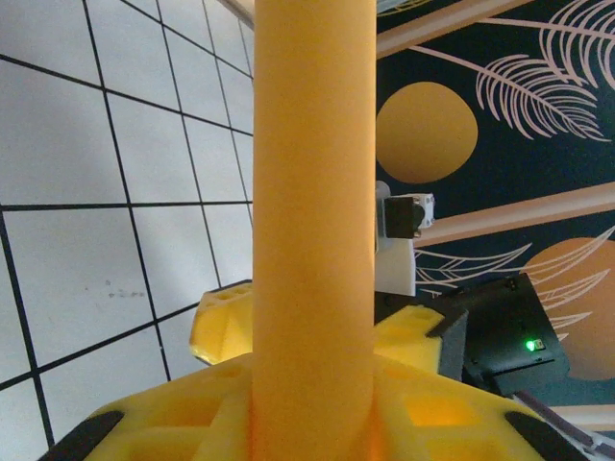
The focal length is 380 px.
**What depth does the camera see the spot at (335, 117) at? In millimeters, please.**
63 mm

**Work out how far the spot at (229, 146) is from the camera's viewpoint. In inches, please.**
19.2 in

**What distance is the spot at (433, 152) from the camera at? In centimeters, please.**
67.0 cm

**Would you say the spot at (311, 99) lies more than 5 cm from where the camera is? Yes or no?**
Yes

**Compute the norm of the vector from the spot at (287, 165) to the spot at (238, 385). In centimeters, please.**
4.3 cm

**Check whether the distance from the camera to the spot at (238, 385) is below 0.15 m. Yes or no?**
Yes

